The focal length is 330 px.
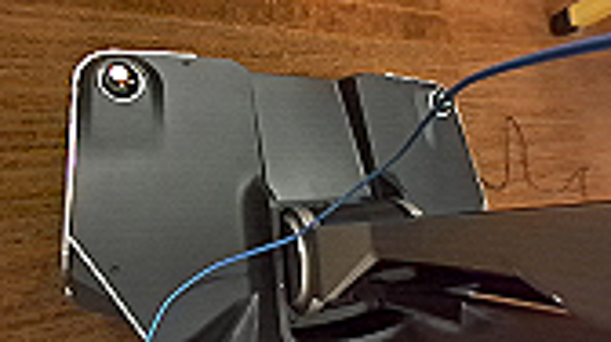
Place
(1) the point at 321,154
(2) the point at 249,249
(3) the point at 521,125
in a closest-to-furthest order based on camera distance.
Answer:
(2) the point at 249,249 < (1) the point at 321,154 < (3) the point at 521,125

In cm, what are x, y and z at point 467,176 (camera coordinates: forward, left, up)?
(65.7, -32.3, -1.1)

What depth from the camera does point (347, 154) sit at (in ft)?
1.912

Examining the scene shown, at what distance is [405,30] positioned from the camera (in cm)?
101.3

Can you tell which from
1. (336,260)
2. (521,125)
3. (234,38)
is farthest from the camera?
(521,125)

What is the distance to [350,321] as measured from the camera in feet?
1.423

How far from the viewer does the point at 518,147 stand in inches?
47.34

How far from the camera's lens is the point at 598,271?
0.145m

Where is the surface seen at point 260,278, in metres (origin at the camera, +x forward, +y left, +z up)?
(0.409, 0.056, -0.133)

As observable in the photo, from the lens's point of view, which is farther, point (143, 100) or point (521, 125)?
point (521, 125)

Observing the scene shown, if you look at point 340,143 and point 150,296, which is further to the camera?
point 340,143

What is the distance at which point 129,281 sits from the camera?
1.205 feet

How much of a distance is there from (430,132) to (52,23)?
2.317ft

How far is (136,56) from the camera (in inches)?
17.01

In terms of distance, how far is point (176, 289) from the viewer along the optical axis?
382 millimetres

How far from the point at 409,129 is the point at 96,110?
508mm

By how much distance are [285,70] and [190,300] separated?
0.613 m

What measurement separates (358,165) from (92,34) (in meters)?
0.533

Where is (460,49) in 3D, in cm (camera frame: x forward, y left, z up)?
(112.5, -52.8, 41.7)

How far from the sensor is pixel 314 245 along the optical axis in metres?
0.357

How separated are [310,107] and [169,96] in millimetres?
238

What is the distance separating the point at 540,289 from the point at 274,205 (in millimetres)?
286
